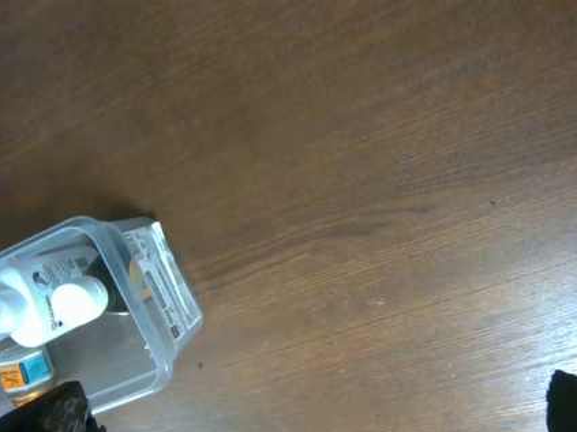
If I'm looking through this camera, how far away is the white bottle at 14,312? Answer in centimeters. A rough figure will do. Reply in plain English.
The white bottle at 14,312 appears at a camera distance of 30 cm.
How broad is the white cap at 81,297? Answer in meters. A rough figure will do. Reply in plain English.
The white cap at 81,297 is approximately 0.04 m in width.
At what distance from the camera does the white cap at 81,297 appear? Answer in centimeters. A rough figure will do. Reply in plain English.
Along the camera's viewing axis, the white cap at 81,297 is 29 cm out.
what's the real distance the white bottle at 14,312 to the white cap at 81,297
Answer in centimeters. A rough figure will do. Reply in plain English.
In the real scene, the white bottle at 14,312 and the white cap at 81,297 are separated by 6 cm, point to point.
